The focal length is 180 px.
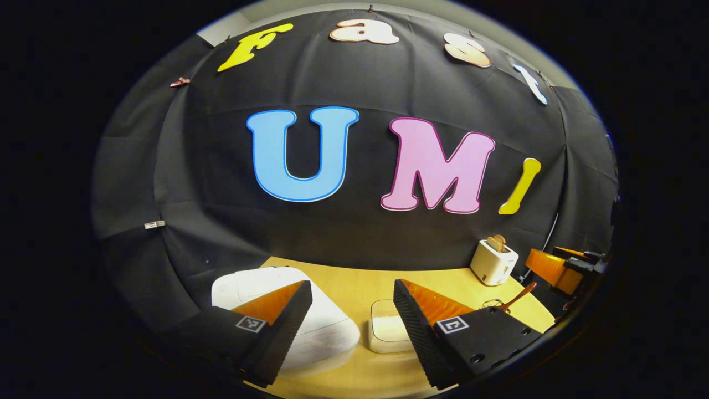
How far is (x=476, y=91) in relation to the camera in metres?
0.336

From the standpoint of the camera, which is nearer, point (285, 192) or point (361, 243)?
point (285, 192)

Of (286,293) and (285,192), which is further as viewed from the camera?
(285,192)

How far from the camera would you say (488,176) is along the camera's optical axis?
1.499 ft

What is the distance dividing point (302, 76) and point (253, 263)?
85.1cm

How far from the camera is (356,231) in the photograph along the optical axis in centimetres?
57.5

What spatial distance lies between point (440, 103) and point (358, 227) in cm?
50.4

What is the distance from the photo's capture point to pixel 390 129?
0.428 m

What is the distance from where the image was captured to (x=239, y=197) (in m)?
0.524

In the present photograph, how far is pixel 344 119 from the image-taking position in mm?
422

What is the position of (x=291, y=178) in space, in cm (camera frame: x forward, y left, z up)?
(49.2, 18.5, 8.8)

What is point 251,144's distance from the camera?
448mm

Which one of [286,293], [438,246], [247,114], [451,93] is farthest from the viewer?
[438,246]

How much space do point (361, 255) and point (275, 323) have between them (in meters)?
0.583

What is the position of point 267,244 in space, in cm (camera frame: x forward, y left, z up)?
(63.8, 34.7, -18.2)

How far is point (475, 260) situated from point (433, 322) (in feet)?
2.564

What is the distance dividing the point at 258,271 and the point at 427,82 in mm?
730

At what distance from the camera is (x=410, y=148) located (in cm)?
44.5

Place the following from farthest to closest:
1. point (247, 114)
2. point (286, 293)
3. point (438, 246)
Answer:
point (438, 246), point (247, 114), point (286, 293)

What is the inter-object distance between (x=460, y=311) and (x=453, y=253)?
2.176 ft

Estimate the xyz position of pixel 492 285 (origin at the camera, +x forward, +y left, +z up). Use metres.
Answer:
(0.492, -0.571, -0.377)

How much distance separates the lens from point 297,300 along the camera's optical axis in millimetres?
105

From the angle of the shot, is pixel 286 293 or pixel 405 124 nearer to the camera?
pixel 286 293
